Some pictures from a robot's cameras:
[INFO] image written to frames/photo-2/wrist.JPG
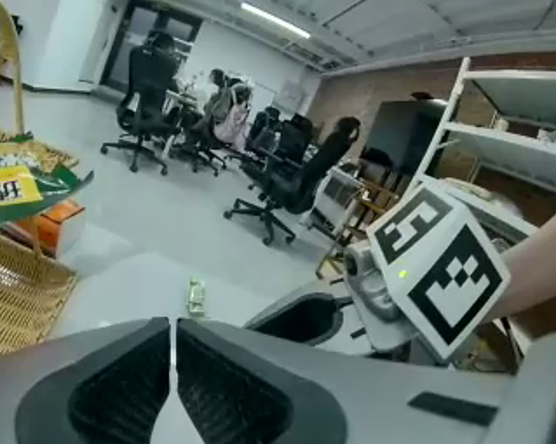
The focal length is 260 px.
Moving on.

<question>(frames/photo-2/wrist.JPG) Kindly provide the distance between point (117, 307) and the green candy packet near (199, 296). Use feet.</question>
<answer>0.5 ft</answer>
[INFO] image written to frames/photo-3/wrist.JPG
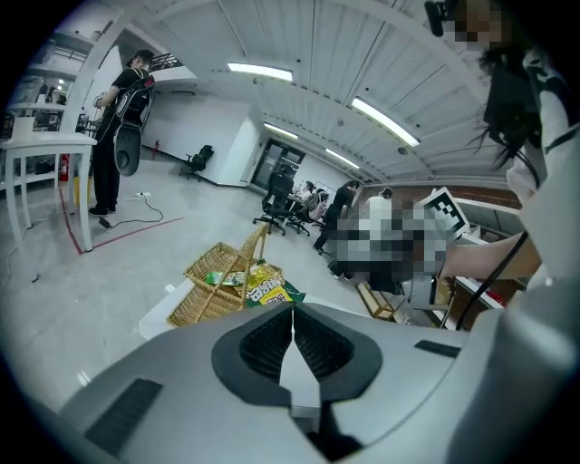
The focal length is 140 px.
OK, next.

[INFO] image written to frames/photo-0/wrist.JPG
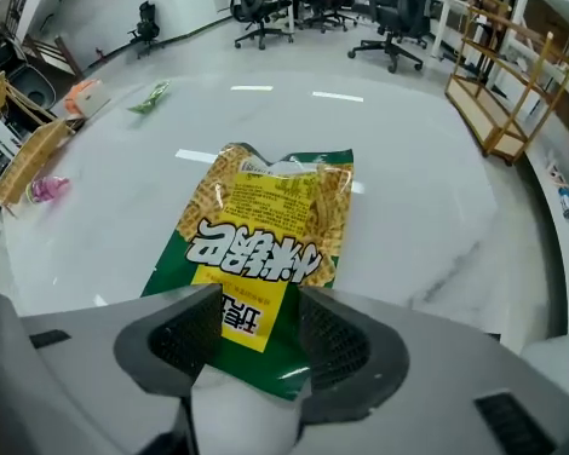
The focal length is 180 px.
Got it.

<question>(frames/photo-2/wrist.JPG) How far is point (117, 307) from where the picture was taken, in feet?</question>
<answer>1.1 ft</answer>
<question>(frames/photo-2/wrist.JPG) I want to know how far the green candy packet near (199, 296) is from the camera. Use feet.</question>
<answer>1.5 ft</answer>
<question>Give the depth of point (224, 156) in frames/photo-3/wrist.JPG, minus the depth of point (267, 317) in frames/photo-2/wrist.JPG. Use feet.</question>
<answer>10.8 ft</answer>
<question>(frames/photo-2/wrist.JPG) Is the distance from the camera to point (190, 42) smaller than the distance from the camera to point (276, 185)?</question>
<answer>No</answer>
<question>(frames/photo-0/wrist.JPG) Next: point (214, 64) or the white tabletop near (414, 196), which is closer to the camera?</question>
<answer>The white tabletop near (414, 196)</answer>
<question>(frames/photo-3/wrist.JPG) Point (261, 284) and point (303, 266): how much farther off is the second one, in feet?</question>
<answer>5.4 ft</answer>
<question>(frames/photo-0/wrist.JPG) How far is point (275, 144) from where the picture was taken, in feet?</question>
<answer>0.6 ft</answer>
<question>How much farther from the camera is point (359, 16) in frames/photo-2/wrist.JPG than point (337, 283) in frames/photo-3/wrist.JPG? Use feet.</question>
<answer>4.6 ft</answer>
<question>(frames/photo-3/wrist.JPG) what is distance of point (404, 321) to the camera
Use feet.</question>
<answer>4.0 ft</answer>
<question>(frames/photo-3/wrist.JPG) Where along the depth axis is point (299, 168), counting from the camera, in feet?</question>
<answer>15.5 ft</answer>
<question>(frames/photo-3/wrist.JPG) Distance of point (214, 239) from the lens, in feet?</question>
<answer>4.8 ft</answer>
